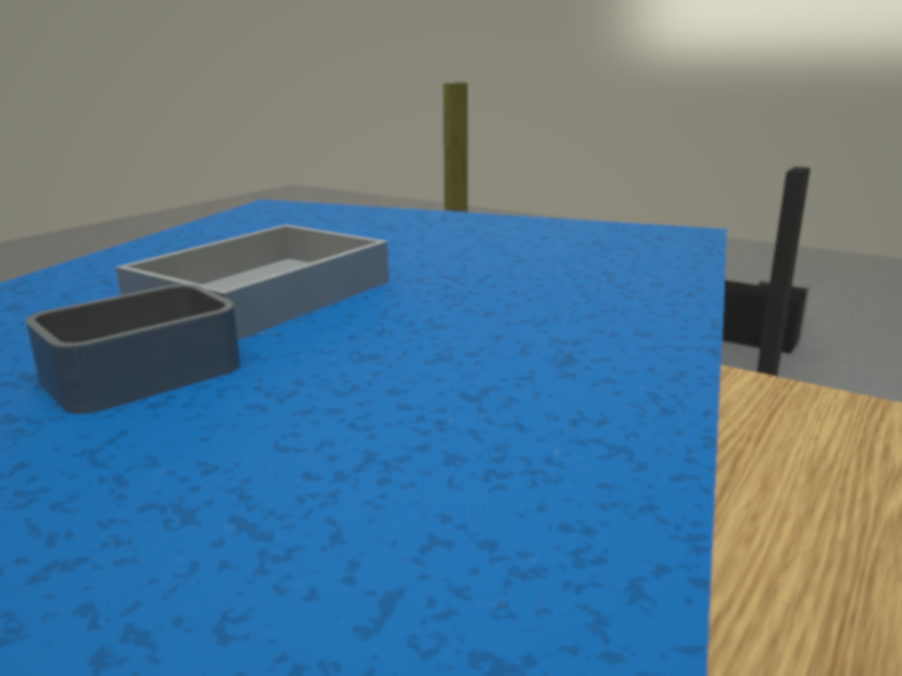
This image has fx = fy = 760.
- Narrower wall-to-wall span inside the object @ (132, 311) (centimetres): 4.7 cm
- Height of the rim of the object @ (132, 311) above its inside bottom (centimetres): 2.5 cm
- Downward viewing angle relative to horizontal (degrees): 21 degrees
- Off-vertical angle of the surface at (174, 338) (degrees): 0 degrees
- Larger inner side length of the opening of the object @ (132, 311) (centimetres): 6.8 cm
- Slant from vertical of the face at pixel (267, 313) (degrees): 0 degrees
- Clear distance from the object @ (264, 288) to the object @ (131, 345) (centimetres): 0.4 cm
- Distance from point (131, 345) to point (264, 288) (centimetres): 8.9 cm
